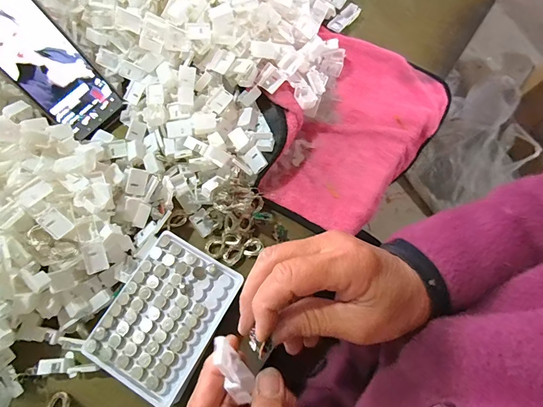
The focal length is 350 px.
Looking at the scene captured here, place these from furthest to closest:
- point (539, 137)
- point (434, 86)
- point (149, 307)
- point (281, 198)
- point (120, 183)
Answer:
point (539, 137)
point (434, 86)
point (281, 198)
point (120, 183)
point (149, 307)

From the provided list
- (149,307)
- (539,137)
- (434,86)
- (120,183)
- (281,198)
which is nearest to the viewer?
(149,307)

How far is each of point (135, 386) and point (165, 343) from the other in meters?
0.042

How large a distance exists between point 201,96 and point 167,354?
0.913 ft

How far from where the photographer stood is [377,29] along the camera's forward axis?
0.498m

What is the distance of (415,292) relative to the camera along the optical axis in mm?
241

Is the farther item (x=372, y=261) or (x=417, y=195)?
(x=417, y=195)

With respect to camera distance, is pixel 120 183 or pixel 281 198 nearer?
pixel 120 183

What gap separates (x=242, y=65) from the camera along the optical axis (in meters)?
0.391

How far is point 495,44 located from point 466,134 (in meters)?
0.645

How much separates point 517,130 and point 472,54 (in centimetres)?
58.8

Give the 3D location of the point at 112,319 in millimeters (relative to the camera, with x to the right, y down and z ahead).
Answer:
(-146, 106, 316)

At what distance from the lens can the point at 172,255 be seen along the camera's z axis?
33.9 cm

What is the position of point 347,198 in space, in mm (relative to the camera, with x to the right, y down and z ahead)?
(86, -6, 401)

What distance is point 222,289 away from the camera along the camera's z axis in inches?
13.26

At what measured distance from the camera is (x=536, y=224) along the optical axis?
0.901 ft

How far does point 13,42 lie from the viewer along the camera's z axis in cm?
34.2

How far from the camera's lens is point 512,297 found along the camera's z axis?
24.6 cm

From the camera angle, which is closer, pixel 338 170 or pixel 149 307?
pixel 149 307

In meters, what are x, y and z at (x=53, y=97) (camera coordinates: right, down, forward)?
(-0.242, -0.117, 0.373)

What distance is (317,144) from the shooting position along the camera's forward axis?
0.423 meters

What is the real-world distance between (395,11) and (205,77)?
0.302m

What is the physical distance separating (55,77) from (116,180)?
0.135m
